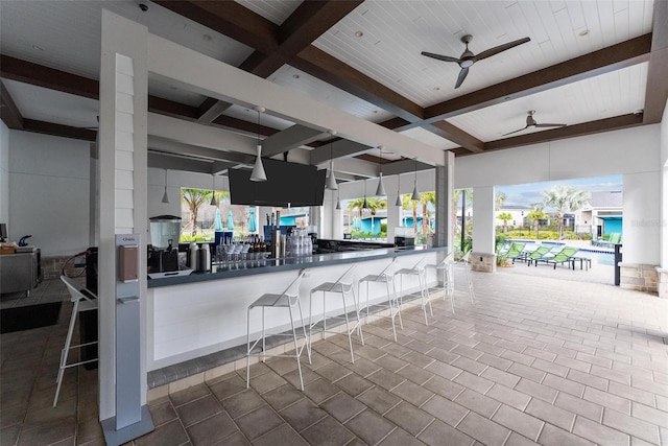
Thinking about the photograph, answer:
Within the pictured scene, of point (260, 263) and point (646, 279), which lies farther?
point (646, 279)

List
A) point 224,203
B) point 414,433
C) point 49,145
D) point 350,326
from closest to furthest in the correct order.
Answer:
1. point 414,433
2. point 350,326
3. point 49,145
4. point 224,203

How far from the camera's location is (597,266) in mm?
9492

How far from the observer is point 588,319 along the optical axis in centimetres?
414

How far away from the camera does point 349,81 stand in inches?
148

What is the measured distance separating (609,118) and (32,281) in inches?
438

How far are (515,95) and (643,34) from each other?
1.30 m

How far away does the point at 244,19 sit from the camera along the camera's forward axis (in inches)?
107

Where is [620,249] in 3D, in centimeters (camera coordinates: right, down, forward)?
(628, 57, 634)

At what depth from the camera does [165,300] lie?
2426 mm

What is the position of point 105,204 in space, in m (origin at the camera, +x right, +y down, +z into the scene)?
(-1.53, -0.13, 1.94)

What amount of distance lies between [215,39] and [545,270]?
10.0 meters

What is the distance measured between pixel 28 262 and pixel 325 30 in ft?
19.4

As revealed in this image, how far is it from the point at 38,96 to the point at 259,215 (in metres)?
6.88

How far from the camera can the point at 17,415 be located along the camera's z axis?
2.01m

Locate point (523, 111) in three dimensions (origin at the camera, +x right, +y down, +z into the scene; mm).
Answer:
(3568, -2103, 5453)

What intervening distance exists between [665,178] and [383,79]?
18.9ft

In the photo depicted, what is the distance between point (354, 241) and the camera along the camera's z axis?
611 cm

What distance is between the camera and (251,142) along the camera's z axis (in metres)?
6.00

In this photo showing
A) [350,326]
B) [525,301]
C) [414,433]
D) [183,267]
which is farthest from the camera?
[525,301]

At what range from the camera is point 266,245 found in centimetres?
381

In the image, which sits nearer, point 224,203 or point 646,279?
point 646,279

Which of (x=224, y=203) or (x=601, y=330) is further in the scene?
(x=224, y=203)
